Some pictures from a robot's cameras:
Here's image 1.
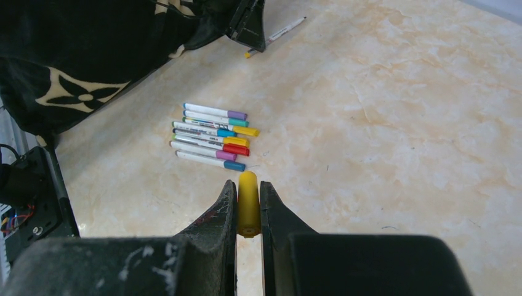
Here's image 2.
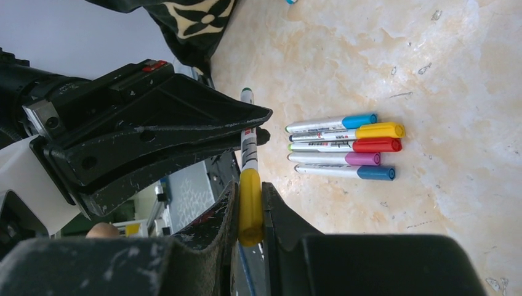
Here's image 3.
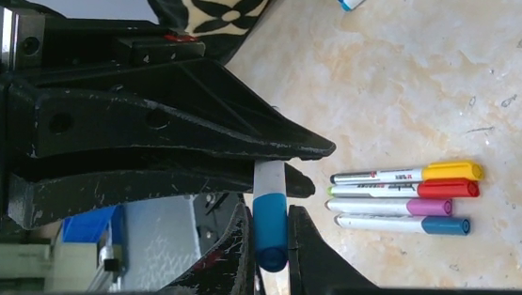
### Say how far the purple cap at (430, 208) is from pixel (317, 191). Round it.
Best guess: 5 in.

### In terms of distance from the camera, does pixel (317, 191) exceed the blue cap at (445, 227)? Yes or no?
yes

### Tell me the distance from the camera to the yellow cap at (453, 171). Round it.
About 10 in.

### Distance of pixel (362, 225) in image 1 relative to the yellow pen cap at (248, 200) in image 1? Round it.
It comes to 9 in.

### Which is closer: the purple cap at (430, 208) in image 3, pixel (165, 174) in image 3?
Pixel (165, 174) in image 3 is the nearer one.

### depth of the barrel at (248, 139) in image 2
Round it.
Maybe 7 in.

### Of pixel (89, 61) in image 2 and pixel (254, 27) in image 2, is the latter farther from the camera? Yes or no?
no

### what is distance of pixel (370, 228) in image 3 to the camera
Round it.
About 13 in from the camera.

